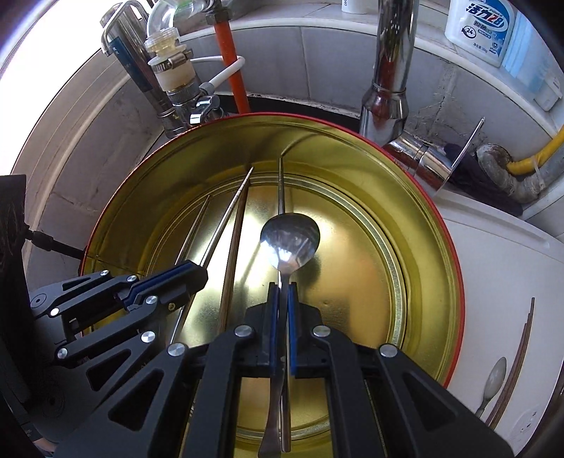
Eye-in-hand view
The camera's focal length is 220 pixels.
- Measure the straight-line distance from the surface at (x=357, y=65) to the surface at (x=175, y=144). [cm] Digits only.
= 24.5
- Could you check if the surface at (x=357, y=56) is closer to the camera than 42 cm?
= Yes
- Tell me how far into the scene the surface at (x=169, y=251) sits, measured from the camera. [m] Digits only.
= 0.207
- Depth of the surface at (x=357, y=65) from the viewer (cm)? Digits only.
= 20.8
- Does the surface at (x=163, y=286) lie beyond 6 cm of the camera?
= Yes
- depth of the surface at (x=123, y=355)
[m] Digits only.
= 0.061
